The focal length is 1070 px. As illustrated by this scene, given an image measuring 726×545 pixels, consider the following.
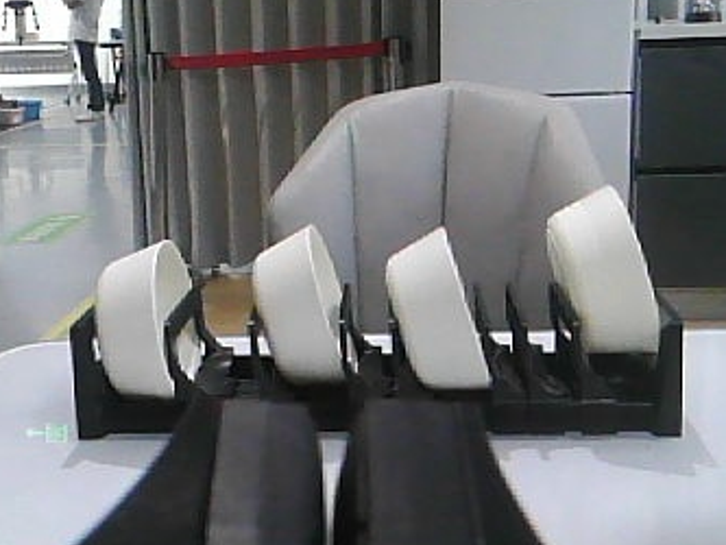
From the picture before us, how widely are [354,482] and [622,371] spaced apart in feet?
2.125

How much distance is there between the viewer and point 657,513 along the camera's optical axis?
0.608 meters

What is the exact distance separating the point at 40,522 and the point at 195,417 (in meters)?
0.545

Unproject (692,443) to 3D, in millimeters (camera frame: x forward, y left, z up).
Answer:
(698, -210, -109)

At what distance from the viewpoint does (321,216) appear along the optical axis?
1517 mm

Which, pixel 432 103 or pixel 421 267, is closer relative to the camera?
pixel 421 267

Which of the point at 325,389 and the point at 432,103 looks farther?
the point at 432,103

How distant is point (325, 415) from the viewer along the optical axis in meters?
0.715

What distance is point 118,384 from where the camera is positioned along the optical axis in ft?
2.382

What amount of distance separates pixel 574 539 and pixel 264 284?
0.880 ft

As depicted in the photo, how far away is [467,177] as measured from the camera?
1.561 m

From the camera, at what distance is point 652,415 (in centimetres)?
70.5

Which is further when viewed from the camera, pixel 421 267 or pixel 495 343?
pixel 495 343

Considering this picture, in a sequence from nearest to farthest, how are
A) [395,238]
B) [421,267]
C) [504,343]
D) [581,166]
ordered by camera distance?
[421,267] < [504,343] < [581,166] < [395,238]

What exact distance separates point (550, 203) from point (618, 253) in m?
0.783

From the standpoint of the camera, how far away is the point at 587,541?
22.85 inches

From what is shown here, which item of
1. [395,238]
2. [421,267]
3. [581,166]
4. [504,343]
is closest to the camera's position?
[421,267]

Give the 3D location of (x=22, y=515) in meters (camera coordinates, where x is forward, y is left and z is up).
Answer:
(0.621, 0.197, -0.141)

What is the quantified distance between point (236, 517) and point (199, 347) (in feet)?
2.356

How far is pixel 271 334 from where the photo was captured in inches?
28.52

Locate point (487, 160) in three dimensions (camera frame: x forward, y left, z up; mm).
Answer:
(1548, -180, 163)

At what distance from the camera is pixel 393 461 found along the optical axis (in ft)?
0.333
